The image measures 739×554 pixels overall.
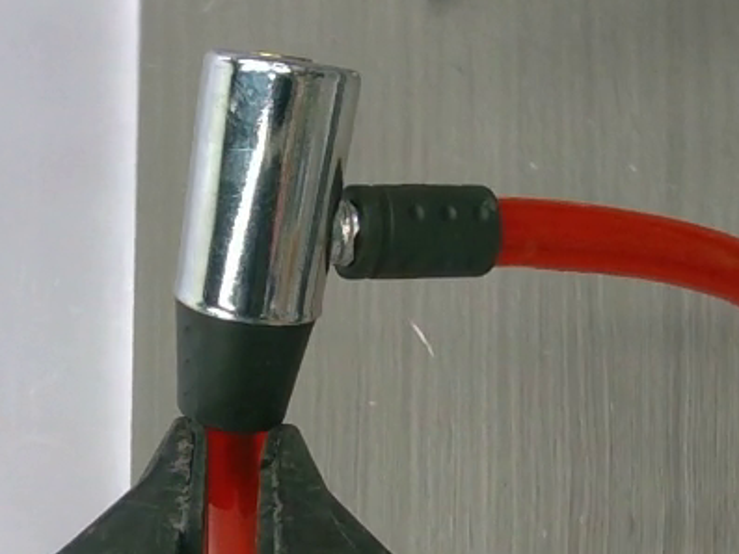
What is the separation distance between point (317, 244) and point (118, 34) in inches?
26.66

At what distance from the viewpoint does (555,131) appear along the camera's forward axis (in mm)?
433

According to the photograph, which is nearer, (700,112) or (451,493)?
(700,112)

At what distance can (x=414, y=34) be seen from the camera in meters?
0.501

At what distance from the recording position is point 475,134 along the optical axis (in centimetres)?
46.6

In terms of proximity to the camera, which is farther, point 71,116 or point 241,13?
point 71,116

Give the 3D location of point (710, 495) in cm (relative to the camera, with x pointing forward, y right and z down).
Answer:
(36.7, 14.5, 9.6)

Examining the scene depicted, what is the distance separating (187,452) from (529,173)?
349 mm

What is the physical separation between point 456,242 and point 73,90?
2.111 ft

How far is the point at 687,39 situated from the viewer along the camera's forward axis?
39.3 centimetres

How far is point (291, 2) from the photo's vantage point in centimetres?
58.2

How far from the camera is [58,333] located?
67.6cm

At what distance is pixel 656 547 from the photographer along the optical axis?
0.381 metres

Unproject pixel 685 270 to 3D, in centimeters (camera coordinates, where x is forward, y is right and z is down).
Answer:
(17.0, 6.1, -0.1)

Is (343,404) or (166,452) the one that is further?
(343,404)

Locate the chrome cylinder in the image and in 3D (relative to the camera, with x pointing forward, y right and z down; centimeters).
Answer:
(263, 183), at (12.1, -1.6, -1.4)

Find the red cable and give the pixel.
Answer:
(235,512)

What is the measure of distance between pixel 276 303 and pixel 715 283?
0.098 m

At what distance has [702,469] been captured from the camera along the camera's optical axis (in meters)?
0.371
